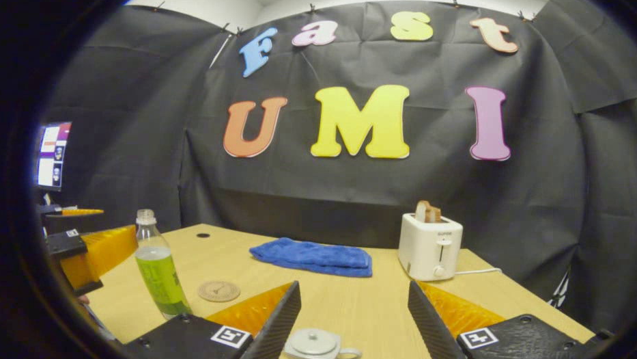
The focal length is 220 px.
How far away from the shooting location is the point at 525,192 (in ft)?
1.631

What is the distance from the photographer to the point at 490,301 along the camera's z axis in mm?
276

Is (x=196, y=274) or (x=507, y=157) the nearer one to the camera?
(x=196, y=274)

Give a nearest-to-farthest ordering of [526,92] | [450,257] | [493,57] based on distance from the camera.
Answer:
1. [450,257]
2. [526,92]
3. [493,57]

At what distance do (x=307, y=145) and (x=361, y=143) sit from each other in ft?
0.679

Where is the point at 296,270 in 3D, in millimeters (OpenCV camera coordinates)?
(-69, 277, 545)

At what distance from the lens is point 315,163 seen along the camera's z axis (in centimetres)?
80.2

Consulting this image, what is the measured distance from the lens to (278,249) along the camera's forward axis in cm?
64.1

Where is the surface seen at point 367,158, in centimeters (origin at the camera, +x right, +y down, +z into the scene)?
(16.9, -8.1, 73.6)

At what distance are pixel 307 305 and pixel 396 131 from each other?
651mm

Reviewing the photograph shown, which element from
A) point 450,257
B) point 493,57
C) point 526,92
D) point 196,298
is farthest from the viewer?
point 493,57

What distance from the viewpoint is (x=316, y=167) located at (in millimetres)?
799

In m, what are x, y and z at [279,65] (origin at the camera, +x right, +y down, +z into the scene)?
(-0.221, -0.637, 0.935)

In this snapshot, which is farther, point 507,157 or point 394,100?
point 394,100

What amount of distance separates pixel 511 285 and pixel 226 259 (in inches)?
30.82

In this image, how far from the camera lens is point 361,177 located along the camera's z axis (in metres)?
0.738

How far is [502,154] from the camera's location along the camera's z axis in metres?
0.519

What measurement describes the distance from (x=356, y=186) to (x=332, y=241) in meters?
0.245

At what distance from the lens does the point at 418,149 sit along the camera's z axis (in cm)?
66.8

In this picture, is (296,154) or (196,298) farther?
(296,154)

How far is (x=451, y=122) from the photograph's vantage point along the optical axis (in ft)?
2.019

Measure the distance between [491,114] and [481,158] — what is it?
18.9cm

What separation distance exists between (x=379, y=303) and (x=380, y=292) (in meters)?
0.051
